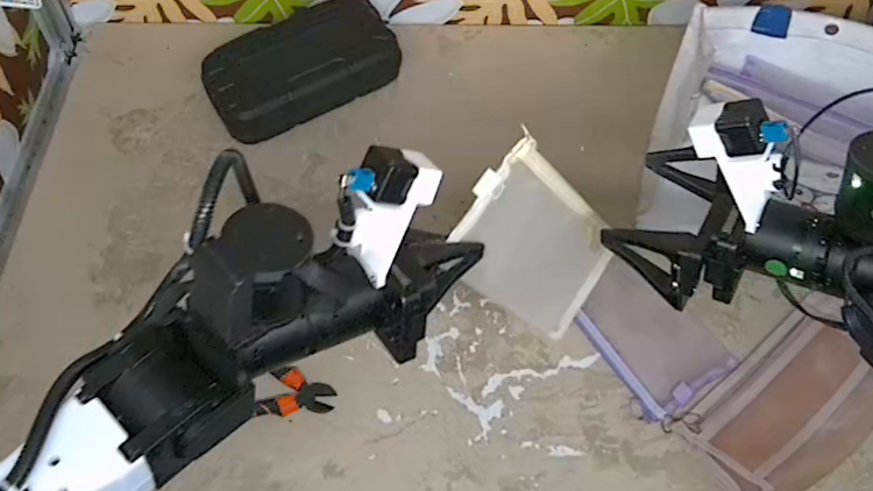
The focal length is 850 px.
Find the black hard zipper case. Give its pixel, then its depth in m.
(346, 44), 1.146 m
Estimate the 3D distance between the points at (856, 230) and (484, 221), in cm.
25.5
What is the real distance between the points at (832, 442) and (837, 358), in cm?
10.0
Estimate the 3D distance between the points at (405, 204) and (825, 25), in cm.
60.3
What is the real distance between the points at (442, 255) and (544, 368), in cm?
36.3
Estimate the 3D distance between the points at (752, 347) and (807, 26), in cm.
35.9
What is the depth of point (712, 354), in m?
0.928
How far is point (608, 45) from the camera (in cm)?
122.3
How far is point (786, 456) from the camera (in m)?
0.834
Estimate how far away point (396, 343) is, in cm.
59.8
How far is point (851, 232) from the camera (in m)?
0.571
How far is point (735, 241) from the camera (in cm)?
59.7
